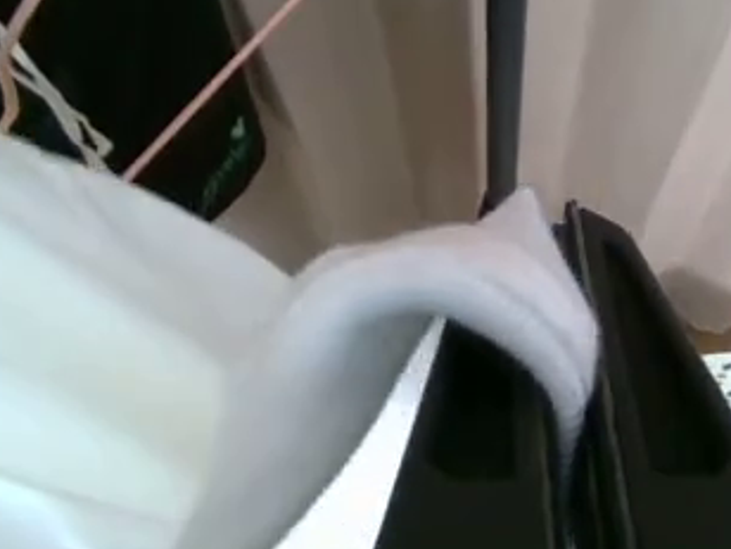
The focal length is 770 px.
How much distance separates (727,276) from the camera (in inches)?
42.98

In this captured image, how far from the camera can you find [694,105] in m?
0.759

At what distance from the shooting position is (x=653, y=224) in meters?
0.990

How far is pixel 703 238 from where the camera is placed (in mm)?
1013

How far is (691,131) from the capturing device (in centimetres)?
80.8

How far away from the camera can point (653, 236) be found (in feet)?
3.345
